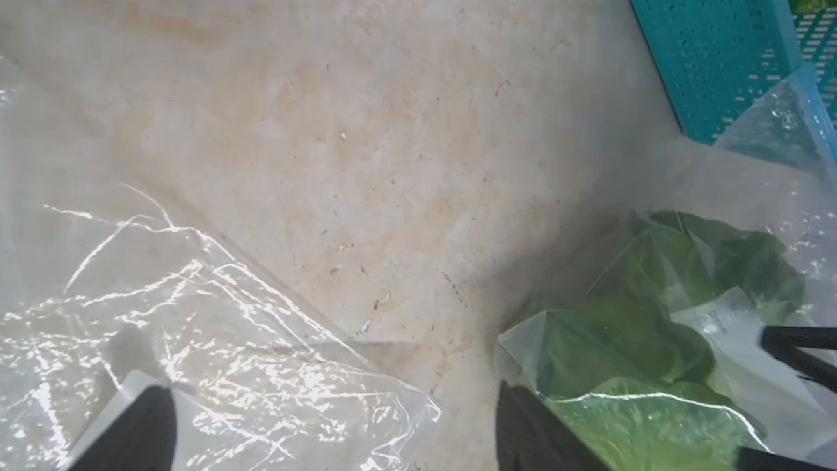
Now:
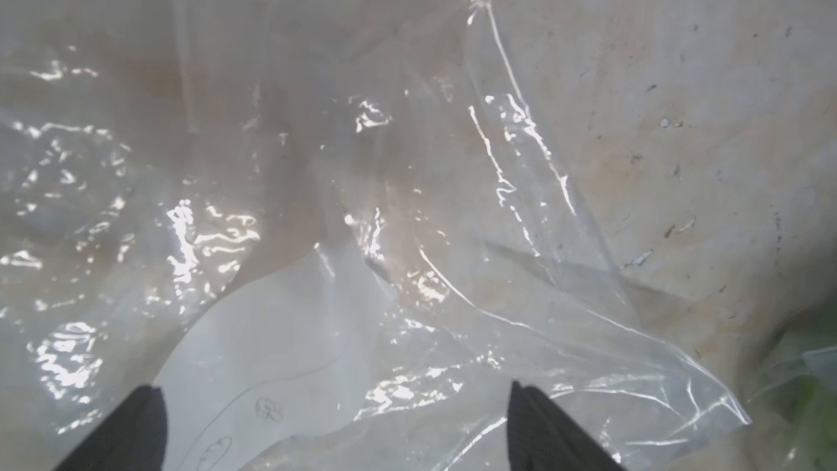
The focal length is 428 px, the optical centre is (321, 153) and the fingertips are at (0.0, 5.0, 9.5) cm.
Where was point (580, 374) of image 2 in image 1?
[347, 412]
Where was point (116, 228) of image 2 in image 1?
[0, 414]
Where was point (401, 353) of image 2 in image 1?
[218, 439]
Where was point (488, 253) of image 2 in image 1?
[257, 354]
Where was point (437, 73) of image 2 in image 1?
[184, 268]
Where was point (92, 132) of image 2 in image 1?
out of view
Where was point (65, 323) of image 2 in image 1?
out of view
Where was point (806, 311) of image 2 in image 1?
[502, 322]
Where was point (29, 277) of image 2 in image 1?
out of view
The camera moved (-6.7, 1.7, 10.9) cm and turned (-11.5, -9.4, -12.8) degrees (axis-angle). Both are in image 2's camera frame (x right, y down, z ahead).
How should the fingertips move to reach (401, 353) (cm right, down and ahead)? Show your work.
Same point in image 1: (218, 439)
Lens distortion: small
Without the rotation = (218, 439) rotated by (11.5, 9.4, 12.8) degrees = (252, 304)
Disparity in x = 252 - 401 = -149 px
Pixels from centre = 252 - 321 = -69 px
Depth = (focal length · move right - pixels from centre · move ahead) / disparity = (428 · (-6.7) - (-69) · 10.9) / (-149) = (-2867.6 - (-752.1)) / (-149) = -2115.5 / (-149) = 14.2 cm
Right of the camera ≈ 2.7 cm
Down from the camera ≈ 6.2 cm
From the fingertips = (right, down, depth) - fingertips = (2.7, 6.2, 14.2) - (0.0, 5.0, 9.5) = (2.7, 1.2, 4.7) cm
Between the fingers? no
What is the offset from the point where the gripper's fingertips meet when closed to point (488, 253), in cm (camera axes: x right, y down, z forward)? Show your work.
Same point in image 1: (257, 354)
Lens distortion: small
Without the rotation = (257, 354) rotated by (11.5, 9.4, 12.8) degrees = (299, 245)
Disparity in x = 299 - 488 = -189 px
Pixels from centre = 299 - 321 = -22 px
Depth = (focal length · move right - pixels from centre · move ahead) / disparity = (428 · (-6.7) - (-22) · 10.9) / (-189) = (-2867.6 - (-239.8)) / (-189) = -2627.8 / (-189) = 13.9 cm
Right of the camera ≈ 5.4 cm
Down from the camera ≈ 3.0 cm
From the fingertips = (right, down, depth) - fingertips = (5.4, 3.0, 13.9) - (0.0, 5.0, 9.5) = (5.4, -2.0, 4.4) cm
Between the fingers? no
